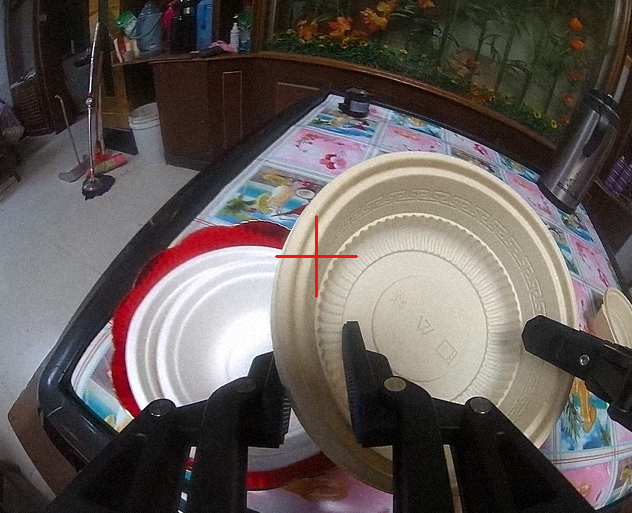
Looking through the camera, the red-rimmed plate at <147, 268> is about 195 millimetres away.
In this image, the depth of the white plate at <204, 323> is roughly 185 millimetres.
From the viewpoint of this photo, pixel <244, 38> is 1119 millimetres away.
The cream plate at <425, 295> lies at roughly 142 millimetres from the camera.
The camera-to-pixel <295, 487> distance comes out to 145 millimetres.
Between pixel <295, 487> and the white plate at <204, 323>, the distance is 133 millimetres.
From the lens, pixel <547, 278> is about 112 millimetres away.
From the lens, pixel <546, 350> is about 95 millimetres away.
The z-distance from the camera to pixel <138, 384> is 127 millimetres.
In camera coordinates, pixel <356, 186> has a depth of 114 millimetres.
